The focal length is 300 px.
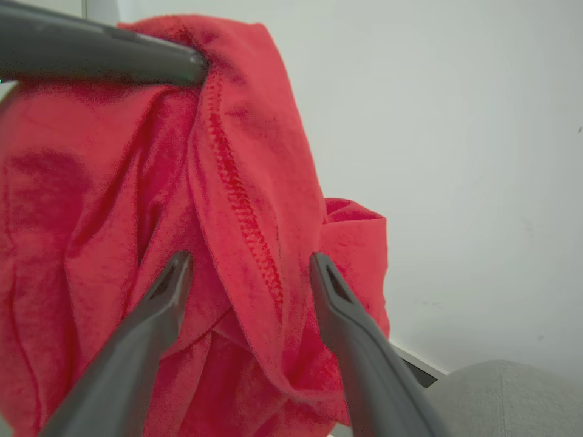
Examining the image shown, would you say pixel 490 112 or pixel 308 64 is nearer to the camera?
pixel 490 112

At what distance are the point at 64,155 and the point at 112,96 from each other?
0.076 feet

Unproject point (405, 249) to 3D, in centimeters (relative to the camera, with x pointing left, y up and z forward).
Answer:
(-23.6, -6.7, 64.4)

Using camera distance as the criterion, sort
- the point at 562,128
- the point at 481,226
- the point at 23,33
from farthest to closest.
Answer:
the point at 481,226 > the point at 562,128 > the point at 23,33

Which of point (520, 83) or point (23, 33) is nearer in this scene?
point (23, 33)

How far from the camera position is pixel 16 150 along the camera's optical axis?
0.072m

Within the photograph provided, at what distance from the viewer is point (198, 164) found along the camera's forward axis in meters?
0.092

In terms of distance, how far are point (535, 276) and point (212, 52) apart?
649 mm

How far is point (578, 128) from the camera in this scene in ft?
1.524

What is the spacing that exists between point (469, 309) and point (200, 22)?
2.257 feet

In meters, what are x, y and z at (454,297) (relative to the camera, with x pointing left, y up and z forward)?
(-0.328, -0.160, 0.619)

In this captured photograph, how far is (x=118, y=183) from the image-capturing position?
89 millimetres

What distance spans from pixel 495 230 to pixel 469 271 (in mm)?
90

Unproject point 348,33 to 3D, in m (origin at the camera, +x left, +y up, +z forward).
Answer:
(-0.105, 0.347, 0.591)

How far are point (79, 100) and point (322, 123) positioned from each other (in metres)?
0.618

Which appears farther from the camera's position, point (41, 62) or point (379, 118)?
point (379, 118)

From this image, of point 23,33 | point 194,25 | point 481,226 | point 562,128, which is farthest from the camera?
point 481,226

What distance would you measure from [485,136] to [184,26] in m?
0.564

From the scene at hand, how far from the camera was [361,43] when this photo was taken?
58.5 cm

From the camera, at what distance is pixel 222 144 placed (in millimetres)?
92

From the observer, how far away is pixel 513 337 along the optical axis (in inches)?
22.84

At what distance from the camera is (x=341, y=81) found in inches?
24.39

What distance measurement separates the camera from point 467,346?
63.1cm
